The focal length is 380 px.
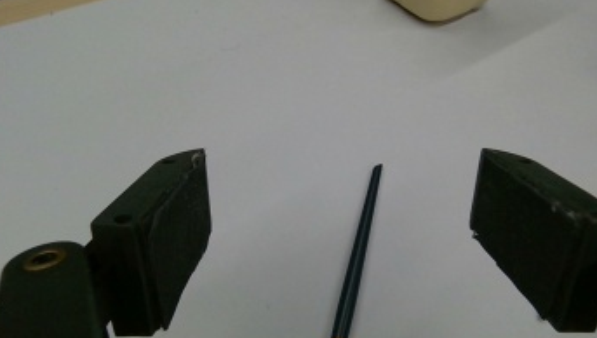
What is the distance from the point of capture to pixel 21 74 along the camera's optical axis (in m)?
0.30

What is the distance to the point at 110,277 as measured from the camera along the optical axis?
0.236ft

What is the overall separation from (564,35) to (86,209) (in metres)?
0.40

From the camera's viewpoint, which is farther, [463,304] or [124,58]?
[124,58]

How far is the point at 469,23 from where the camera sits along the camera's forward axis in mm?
336

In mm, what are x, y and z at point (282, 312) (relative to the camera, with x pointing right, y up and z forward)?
(-7, -69, 181)

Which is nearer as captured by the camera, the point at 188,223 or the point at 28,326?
the point at 28,326

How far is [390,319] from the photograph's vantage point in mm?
177

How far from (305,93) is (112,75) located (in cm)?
14.9

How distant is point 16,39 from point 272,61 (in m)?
0.22

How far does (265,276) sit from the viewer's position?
0.19 m

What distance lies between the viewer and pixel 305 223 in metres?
0.21

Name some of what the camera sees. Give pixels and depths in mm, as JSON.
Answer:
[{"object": "paintbrush", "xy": [355, 270], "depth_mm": 190}]

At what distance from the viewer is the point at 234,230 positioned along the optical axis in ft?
0.69

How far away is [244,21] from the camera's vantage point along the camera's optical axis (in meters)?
0.34

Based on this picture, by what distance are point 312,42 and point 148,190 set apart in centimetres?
26.6

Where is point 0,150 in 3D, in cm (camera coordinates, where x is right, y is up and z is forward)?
(-18.9, 1.2, 25.0)

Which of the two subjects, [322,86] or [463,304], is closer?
[463,304]
